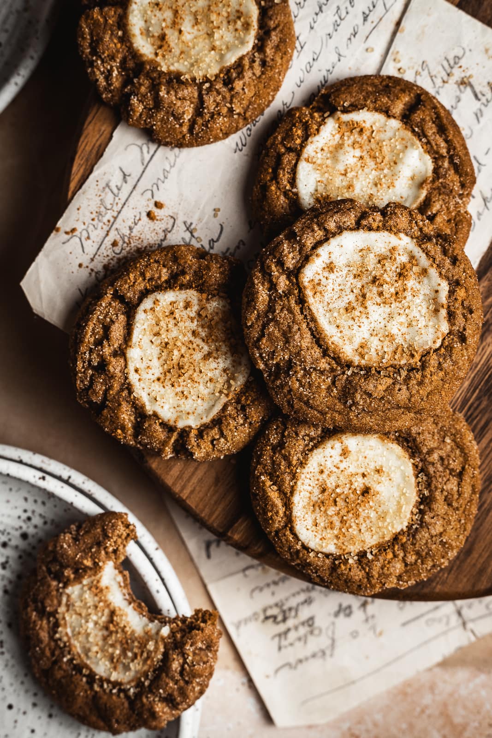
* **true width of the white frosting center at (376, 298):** 4.6 cm
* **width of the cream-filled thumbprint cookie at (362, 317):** 8.0 cm
